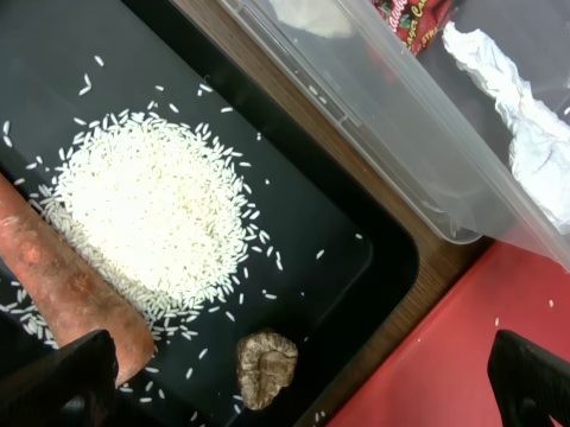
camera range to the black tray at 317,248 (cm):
24
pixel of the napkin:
553,141
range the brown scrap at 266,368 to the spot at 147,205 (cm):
11
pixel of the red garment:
no red garment visible
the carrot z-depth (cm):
19
